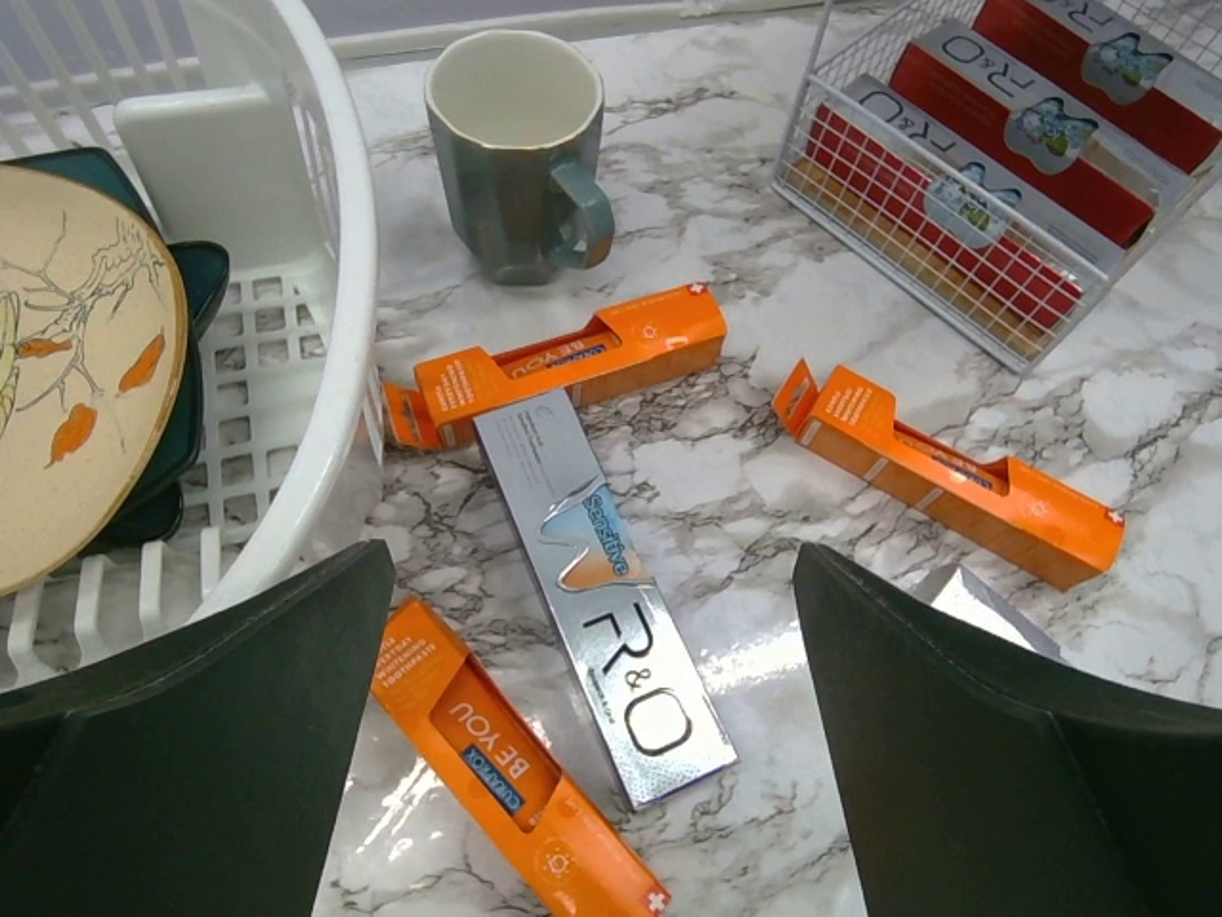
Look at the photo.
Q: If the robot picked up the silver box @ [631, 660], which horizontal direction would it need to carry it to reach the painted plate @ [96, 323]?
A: Left
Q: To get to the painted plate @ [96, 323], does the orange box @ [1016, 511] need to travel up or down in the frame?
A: Up
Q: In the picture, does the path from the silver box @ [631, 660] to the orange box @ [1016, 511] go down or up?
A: Up
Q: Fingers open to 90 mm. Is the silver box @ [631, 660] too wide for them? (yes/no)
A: No
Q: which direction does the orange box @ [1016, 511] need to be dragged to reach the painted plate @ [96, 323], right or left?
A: Left
